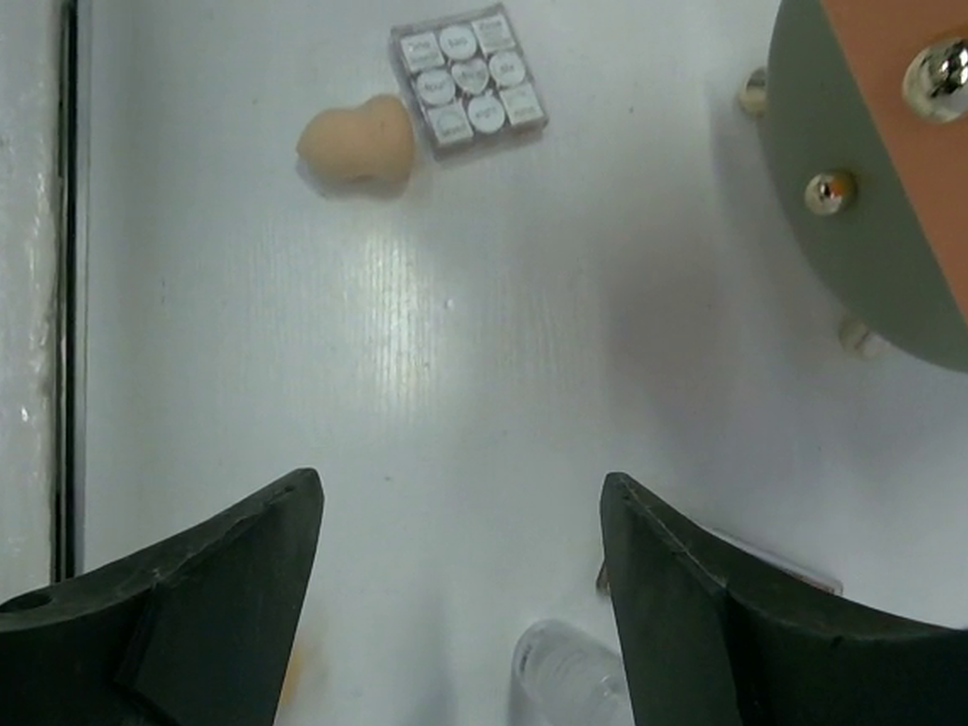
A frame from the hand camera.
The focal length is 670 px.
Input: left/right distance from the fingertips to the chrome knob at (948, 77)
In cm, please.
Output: 11.8 cm to the right
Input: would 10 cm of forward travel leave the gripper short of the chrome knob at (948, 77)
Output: no
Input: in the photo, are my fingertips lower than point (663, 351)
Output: yes
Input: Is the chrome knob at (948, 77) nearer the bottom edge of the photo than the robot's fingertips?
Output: no
